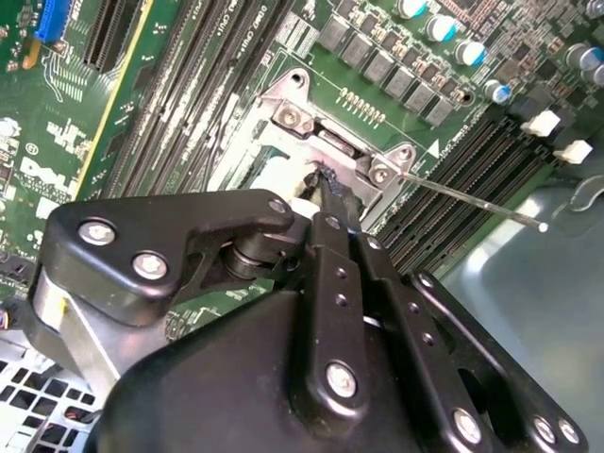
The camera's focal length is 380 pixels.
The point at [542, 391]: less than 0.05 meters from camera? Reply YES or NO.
NO
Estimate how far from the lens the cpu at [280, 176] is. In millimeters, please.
162 millimeters
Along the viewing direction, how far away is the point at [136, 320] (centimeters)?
7.0 centimeters
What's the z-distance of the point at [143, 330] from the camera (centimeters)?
7.2 centimeters
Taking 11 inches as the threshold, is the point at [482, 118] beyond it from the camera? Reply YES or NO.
NO
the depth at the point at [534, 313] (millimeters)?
150 millimeters
